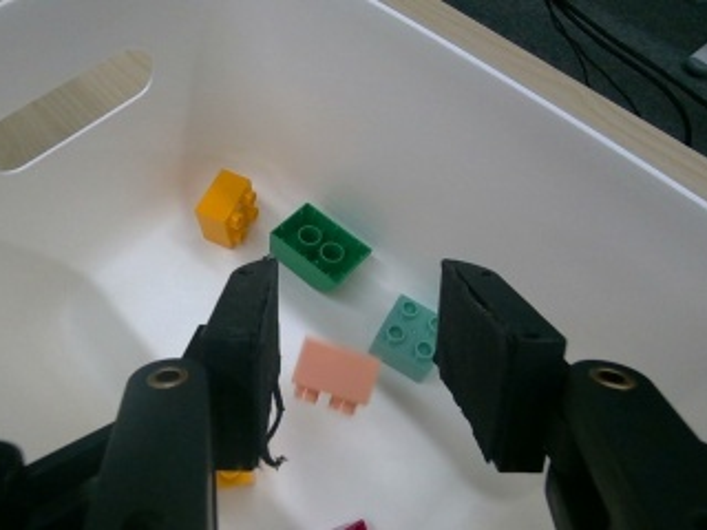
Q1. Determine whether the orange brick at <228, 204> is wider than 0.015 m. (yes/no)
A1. Yes.

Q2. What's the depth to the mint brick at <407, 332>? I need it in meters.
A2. 0.242 m.

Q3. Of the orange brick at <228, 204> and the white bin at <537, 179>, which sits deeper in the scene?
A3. The orange brick.

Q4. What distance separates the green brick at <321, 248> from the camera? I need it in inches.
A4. 10.2 in.

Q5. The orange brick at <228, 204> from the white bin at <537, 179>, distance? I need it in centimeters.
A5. 15.6 cm.

